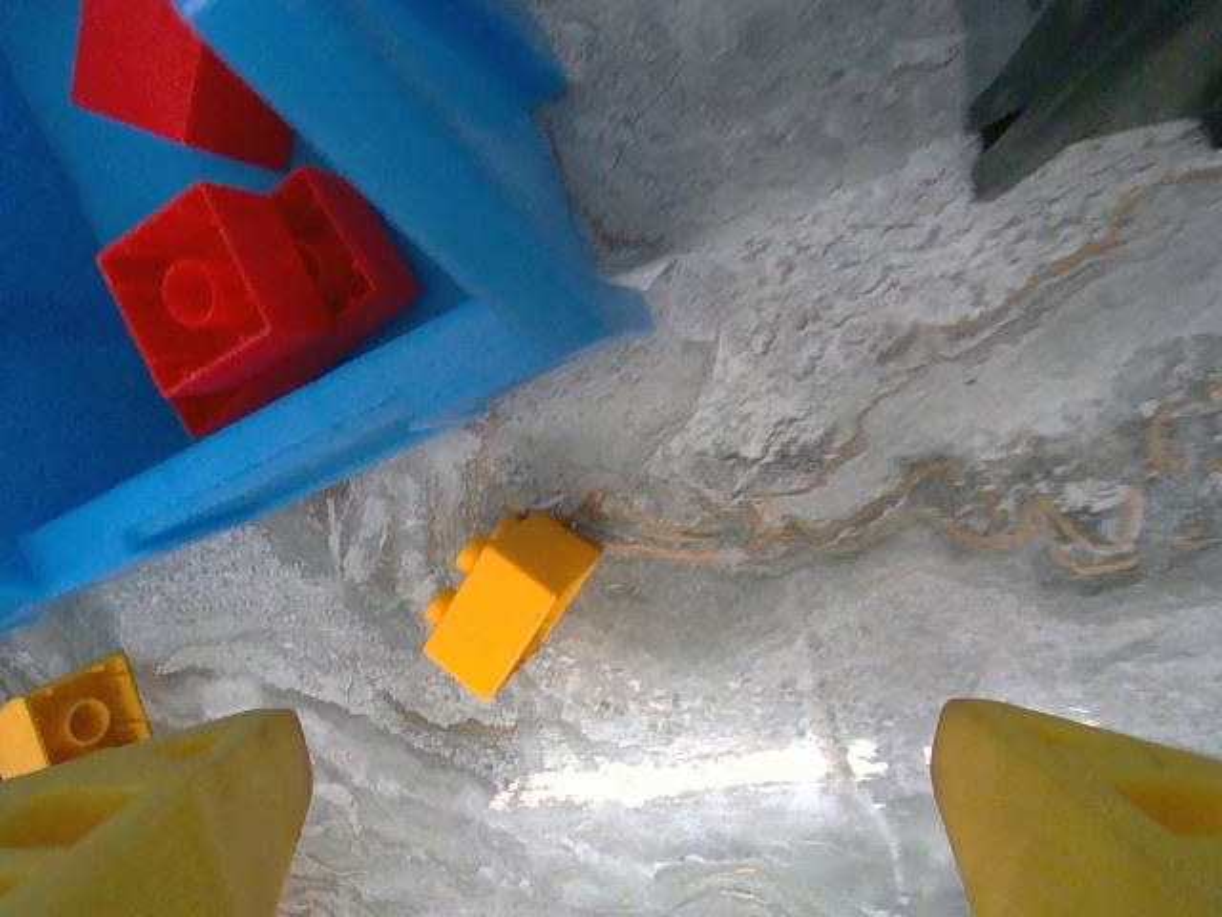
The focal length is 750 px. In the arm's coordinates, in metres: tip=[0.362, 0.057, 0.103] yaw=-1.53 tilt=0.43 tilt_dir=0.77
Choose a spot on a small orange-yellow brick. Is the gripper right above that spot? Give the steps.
Small orange-yellow brick: pixel (506, 602)
Where the gripper would land: (725, 564)
Gap right in the picture ≈ -0.041 m
Gap up in the picture ≈ -0.002 m
Picture right, in the arm's axes = (cos(yaw), sin(yaw)) = (cos(-1.53), sin(-1.53)) = (0.041, -0.999)
Picture up, in the arm's axes = (-sin(yaw), cos(yaw)) = (0.999, 0.041)
Move = gap right * picture right + gap up * picture up = -0.041 * (0.041, -0.999) + (-0.002) * (0.999, 0.041) = (-0.004, 0.041) m
New position = tip + move = (0.362, 0.057) + (-0.004, 0.041) = (0.358, 0.098) m
Length of the move = sqrt((-0.004)^2 + 0.041^2) = 0.041 m
Lined up (within 0.02 m)? 0.041 >= 0.02, so no
